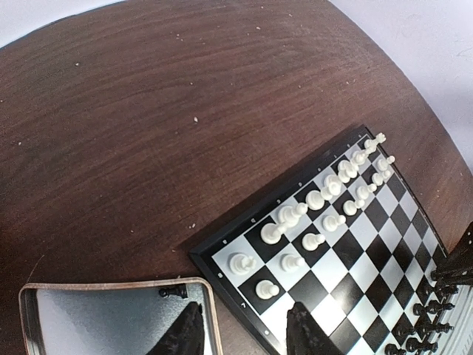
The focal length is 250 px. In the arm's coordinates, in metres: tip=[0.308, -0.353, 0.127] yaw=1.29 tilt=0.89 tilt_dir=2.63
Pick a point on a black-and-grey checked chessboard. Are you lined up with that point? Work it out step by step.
Black-and-grey checked chessboard: at (360, 284)
Where the gripper would land, going straight down: (210, 302)
Offset right in the picture ≈ 0.149 m
Offset up in the picture ≈ 0.011 m
Picture right, in the arm's axes = (cos(yaw), sin(yaw)) = (cos(1.29), sin(1.29)) = (0.277, 0.961)
Picture up, in the arm's axes = (-sin(yaw), cos(yaw)) = (-0.961, 0.277)
Move = offset right · picture right + offset up · picture up = 0.149 · (0.277, 0.961) + 0.011 · (-0.961, 0.277) = (0.031, 0.146) m
Target = tip + move = (0.308, -0.353) + (0.031, 0.146) = (0.339, -0.207) m
Length of the move = √(0.031² + 0.146²) = 0.149 m
Lined up (within 0.02 m)? 0.149 ≥ 0.02, so no
